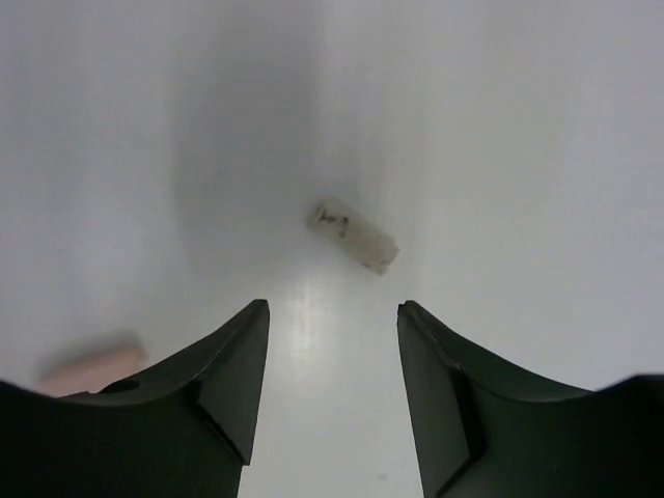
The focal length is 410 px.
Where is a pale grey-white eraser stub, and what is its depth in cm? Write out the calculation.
Position in the image: (337, 222)
Edge pixels: (318, 209), (392, 260)
Span in the image = √((392 − 318)² + (260 − 209)²) = 90 px
True span ≈ 5.5 cm
Distance from the camera = focal length × true span / span in the image = 410 × 5.5 / 90 = 25.1 cm
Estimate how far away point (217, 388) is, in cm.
8.9
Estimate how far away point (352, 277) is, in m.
0.25
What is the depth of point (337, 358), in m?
0.26
